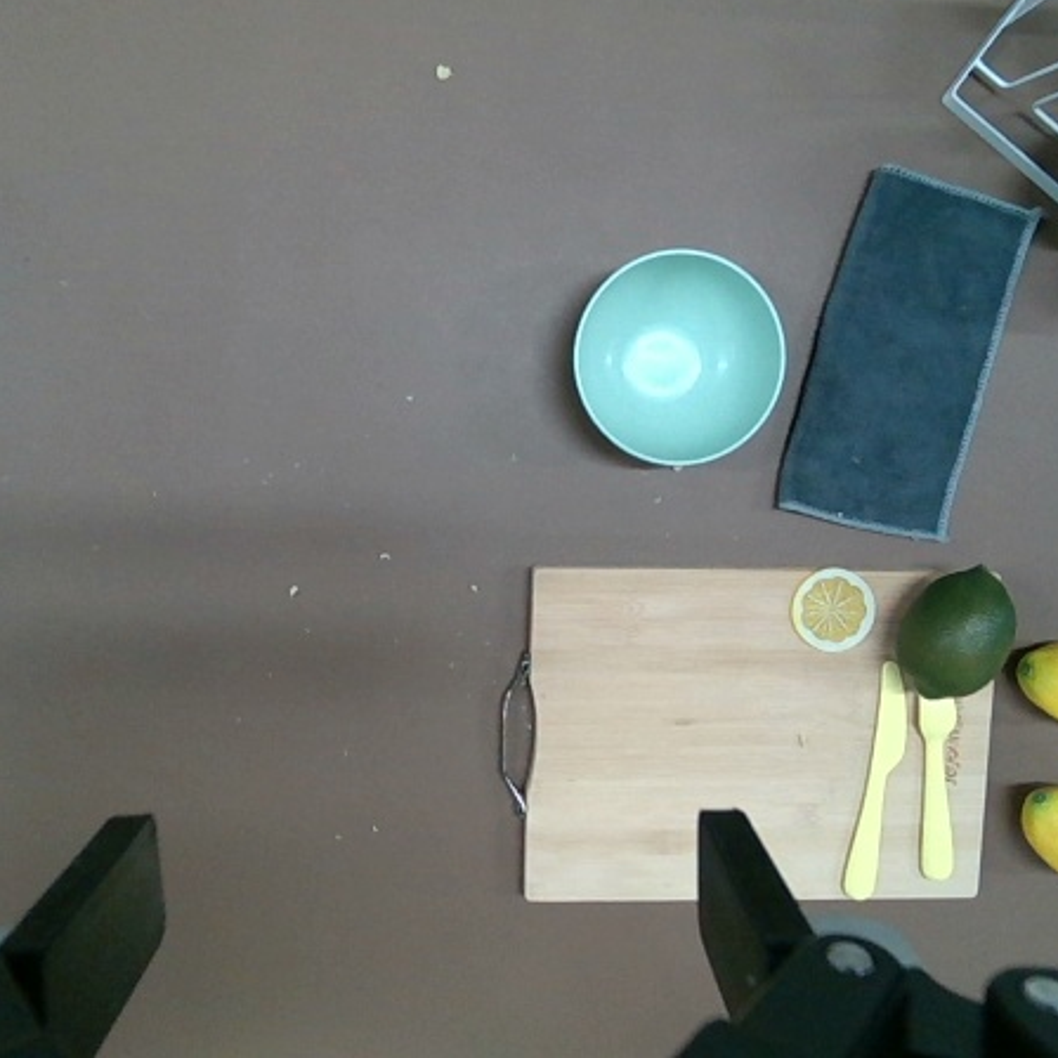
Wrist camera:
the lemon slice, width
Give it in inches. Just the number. 2.3
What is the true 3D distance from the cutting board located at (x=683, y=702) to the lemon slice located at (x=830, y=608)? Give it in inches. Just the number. 4.7
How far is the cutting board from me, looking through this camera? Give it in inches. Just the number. 24.8
